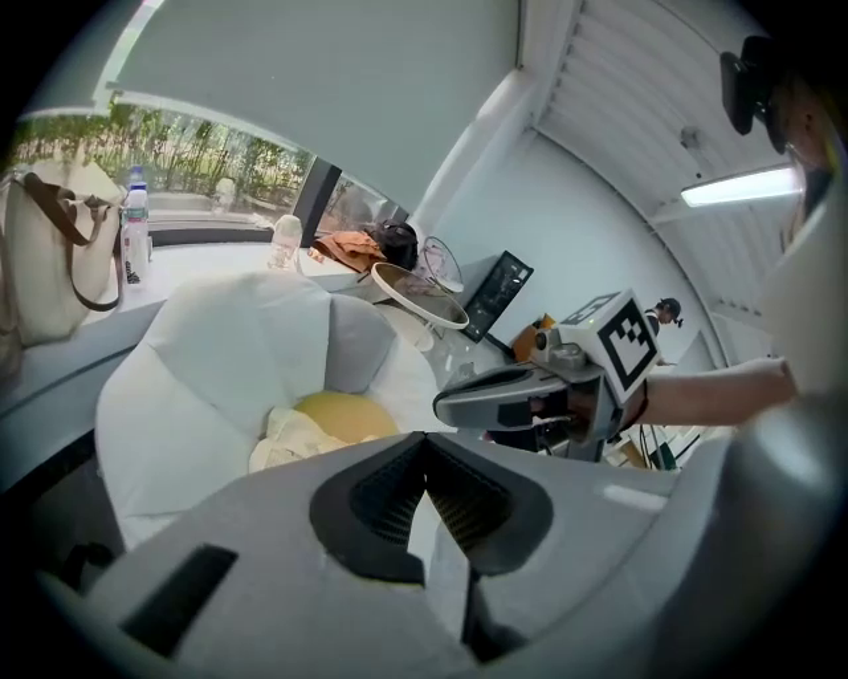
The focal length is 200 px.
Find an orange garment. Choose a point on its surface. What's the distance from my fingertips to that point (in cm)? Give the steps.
Where the fingertips would meet: pixel (436, 426), depth ≈ 11.0 cm
Orange garment: pixel (354, 248), depth ≈ 96.8 cm
Ahead = object depth - fingertip depth = 96.8 - 11.0 = 85.8 cm
Right of the fingertips ≈ -36.4 cm
Down from the fingertips ≈ -50.1 cm
Total distance = sqrt(ahead^2 + right^2 + down^2) = sqrt(85.8^2 + (-36.4)^2 + (-50.1)^2) = 105.8 cm
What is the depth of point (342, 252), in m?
0.937
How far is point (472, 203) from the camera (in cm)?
212.2
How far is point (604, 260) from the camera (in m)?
2.001
